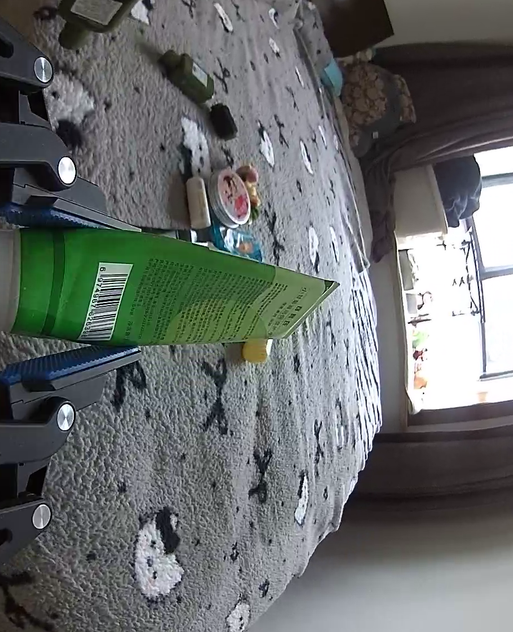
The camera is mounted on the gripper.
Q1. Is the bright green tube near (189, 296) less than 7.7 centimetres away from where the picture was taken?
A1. No.

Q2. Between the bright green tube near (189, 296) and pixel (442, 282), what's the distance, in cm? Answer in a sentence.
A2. In the real scene, the bright green tube near (189, 296) and pixel (442, 282) are separated by 247.0 centimetres, point to point.

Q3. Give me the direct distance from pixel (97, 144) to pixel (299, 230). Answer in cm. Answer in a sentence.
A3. A string stretched from pixel (97, 144) to pixel (299, 230) would measure 46.4 centimetres.

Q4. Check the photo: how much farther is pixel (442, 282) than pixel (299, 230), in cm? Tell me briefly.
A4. The range offset of pixel (442, 282) beyond pixel (299, 230) is 153.0 centimetres.

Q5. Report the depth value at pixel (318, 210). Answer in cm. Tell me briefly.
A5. The camera's distance to pixel (318, 210) comes out to 76.5 centimetres.

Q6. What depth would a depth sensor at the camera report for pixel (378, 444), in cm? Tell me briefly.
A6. The depth of pixel (378, 444) is 162.3 centimetres.

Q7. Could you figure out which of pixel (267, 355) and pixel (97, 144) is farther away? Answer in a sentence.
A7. Given pixel (267, 355) and pixel (97, 144), the farther one from the lens is pixel (267, 355).

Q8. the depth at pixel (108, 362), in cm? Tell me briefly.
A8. From the lens, pixel (108, 362) is about 9.5 centimetres away.

